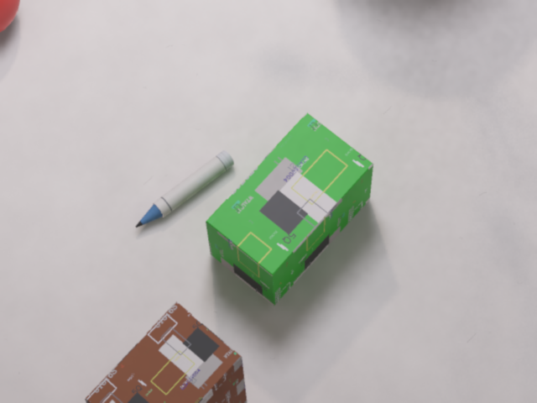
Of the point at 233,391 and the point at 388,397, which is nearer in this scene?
the point at 233,391

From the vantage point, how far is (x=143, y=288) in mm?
1394

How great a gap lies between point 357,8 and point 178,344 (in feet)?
1.33

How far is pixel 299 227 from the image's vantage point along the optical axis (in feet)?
4.36

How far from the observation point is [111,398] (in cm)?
120.1

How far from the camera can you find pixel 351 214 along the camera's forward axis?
1400 mm

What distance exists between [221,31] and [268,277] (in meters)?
0.26

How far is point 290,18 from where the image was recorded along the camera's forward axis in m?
1.48

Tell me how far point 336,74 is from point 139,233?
219 mm

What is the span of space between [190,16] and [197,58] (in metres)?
0.04

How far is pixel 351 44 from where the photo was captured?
1.47 metres

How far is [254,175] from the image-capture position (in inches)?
52.96

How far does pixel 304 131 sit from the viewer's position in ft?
4.46

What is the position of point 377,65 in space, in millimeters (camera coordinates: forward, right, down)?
(1464, 94, -117)

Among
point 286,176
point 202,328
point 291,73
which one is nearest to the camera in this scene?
point 202,328

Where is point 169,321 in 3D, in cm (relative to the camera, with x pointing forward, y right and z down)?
(122.1, -7.1, 8.6)

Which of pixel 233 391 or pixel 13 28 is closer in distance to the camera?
pixel 233 391
